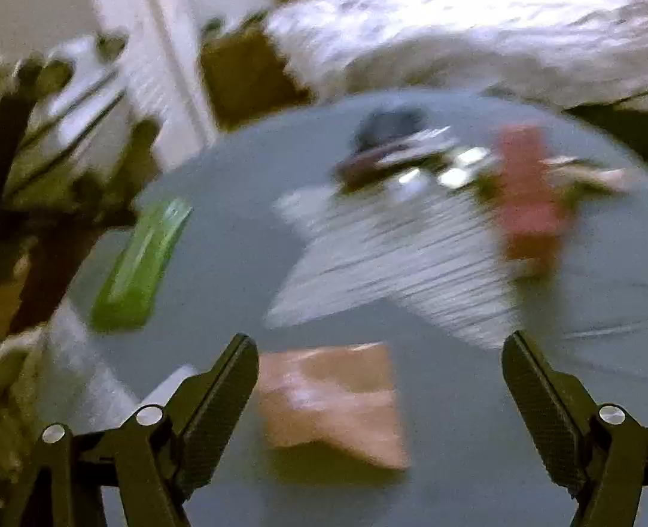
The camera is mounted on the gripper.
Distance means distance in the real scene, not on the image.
A straight line from the spot at pixel (238, 359) to the spot at pixel (215, 436) would be 26 millimeters long.
Looking through the camera, the spot at pixel (215, 436) is about 81 millimeters away.
Measured from the camera, the closer of the spot at pixel (238, 359) and the spot at pixel (623, 60) is the spot at pixel (238, 359).
The segment joining the spot at pixel (264, 159) and the spot at pixel (339, 391) has a length of 291 millimeters.
The depth of the spot at pixel (264, 159) is 399 millimeters.
